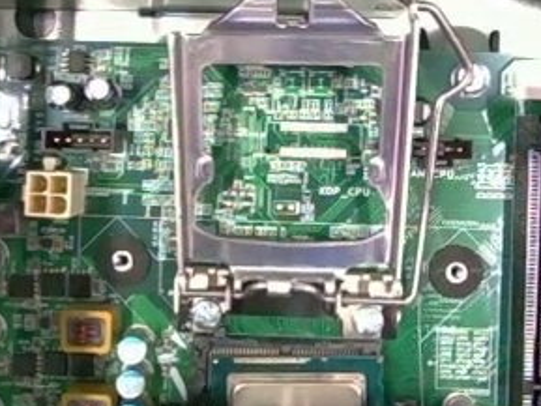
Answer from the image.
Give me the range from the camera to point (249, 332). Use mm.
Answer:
169
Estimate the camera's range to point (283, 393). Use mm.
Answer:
163
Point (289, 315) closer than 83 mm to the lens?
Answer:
No.
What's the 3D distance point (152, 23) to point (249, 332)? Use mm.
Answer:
75
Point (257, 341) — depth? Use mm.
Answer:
168
